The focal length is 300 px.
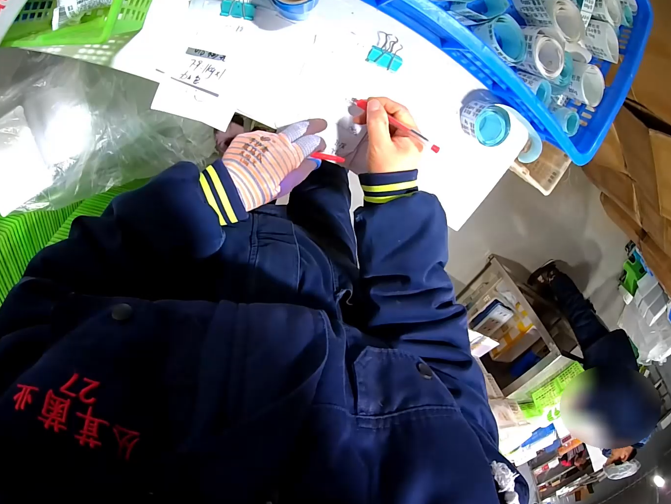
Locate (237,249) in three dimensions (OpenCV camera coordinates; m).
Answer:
(-0.113, -0.003, 0.337)

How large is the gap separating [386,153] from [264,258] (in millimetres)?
181

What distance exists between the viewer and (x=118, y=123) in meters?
0.638

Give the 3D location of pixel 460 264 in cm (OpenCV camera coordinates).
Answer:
(70.4, 6.8, 159.7)

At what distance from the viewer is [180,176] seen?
24.5cm

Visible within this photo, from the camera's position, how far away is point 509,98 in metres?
0.335

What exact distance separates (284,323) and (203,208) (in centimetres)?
15.1

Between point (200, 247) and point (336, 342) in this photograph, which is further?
point (200, 247)

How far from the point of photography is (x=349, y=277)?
15.59 inches

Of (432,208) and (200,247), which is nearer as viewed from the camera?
(200,247)

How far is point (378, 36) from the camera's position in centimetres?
29.3

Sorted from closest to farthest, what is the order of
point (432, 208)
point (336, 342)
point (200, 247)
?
1. point (336, 342)
2. point (200, 247)
3. point (432, 208)

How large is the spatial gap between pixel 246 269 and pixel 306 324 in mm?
157

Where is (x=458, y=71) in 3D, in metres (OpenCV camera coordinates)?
(0.164, -0.242, 0.324)

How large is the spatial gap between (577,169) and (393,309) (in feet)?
5.359

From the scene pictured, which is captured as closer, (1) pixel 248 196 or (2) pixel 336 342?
(2) pixel 336 342

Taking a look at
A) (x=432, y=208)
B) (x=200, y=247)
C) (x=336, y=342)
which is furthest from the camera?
(x=432, y=208)

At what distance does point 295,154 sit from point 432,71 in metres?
0.214

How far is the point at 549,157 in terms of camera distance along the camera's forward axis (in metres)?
0.751

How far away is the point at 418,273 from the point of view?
311 millimetres

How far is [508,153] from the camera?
15.95 inches

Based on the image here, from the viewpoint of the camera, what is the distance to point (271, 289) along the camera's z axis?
1.067ft

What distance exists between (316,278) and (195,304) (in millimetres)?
193
